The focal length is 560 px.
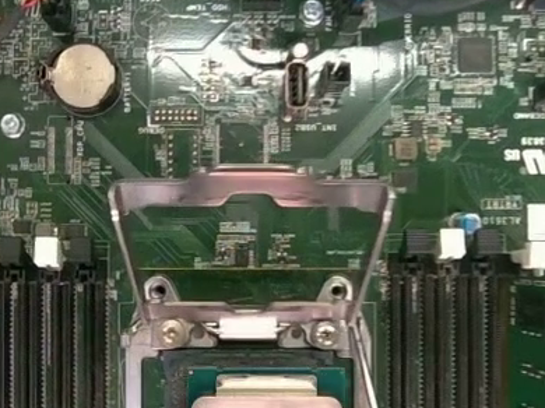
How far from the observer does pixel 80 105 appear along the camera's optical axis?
167 mm

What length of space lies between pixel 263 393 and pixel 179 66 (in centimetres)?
10.3

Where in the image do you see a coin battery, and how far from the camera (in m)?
(83, 73), 0.168 m

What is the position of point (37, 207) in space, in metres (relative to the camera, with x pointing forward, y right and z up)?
(0.169, -0.074, -0.001)

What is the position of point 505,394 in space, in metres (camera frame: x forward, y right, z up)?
(0.166, 0.069, -0.057)

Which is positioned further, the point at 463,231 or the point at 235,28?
the point at 235,28

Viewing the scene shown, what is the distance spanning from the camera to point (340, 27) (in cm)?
18.0

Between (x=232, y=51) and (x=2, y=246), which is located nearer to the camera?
(x=2, y=246)

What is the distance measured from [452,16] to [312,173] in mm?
67

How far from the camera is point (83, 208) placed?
6.71 inches

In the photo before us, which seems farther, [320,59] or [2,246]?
[320,59]

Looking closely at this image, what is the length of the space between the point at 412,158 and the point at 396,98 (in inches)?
0.79

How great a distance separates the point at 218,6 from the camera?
17.8cm

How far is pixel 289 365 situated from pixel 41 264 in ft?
0.253

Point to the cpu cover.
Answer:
(250,192)

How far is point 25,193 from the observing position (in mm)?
169

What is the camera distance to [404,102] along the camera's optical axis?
0.179m

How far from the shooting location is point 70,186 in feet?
0.559

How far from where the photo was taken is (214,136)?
0.175m
